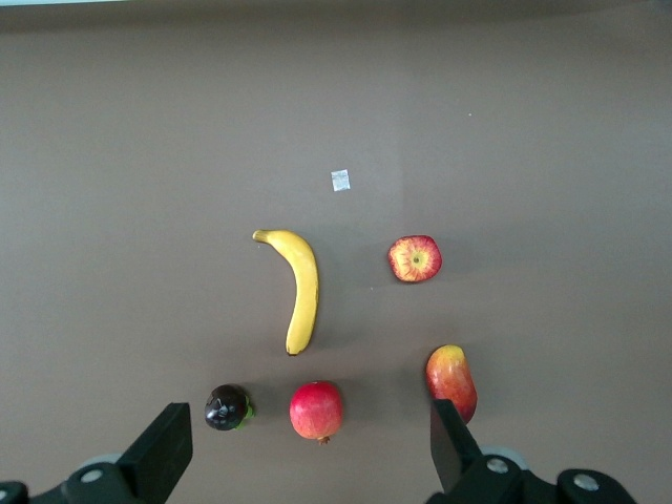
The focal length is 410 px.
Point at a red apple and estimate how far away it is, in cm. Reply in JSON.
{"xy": [414, 256], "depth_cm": 55.7}
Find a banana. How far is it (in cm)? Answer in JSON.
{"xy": [290, 246], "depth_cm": 58.5}
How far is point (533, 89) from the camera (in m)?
0.602
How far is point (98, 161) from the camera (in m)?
0.608
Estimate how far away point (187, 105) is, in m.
0.604
